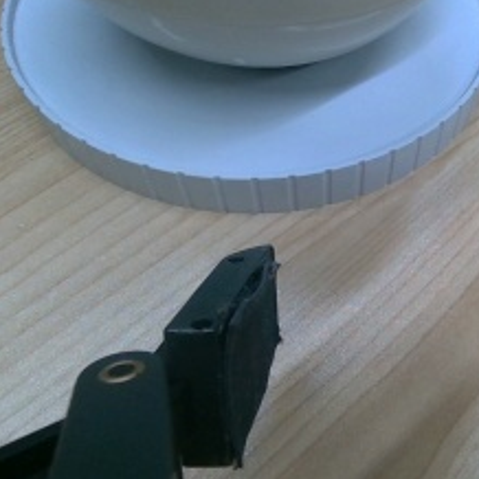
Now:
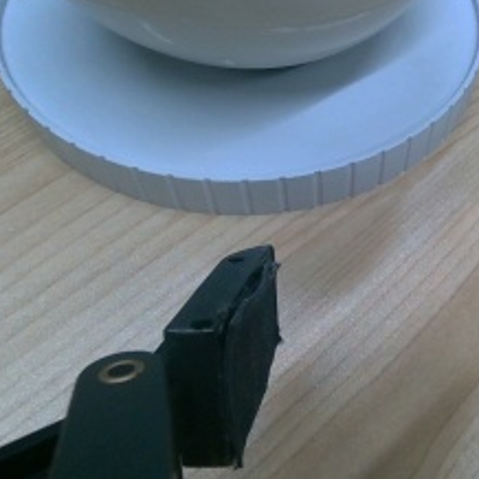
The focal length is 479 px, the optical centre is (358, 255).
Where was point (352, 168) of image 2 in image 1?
[362, 166]
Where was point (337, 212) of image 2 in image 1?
[346, 210]
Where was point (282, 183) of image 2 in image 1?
[292, 181]
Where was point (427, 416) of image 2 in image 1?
[436, 415]
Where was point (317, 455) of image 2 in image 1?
[326, 454]
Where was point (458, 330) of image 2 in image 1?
[467, 330]
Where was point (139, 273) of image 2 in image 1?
[149, 270]
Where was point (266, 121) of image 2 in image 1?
[276, 120]
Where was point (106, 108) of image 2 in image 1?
[117, 106]
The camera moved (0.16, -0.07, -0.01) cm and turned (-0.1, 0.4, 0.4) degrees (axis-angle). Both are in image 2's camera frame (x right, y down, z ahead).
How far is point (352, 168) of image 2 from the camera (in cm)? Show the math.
Match in image 1: (362, 166)
Lens distortion: small
With the camera's turn undone = (362, 166) rotated by (0.1, -0.4, -0.4) degrees = (358, 165)
Shift in x = 358 - 352 = 6 px, too small to triangulate
Depth: about 13.9 cm
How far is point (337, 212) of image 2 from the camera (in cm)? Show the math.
Match in image 1: (346, 210)
Lens distortion: small
With the camera's turn undone = (346, 210) rotated by (0.1, -0.4, -0.4) degrees = (342, 209)
Shift in x = 342 - 337 = 5 px, too small to triangulate
Depth: about 14.5 cm
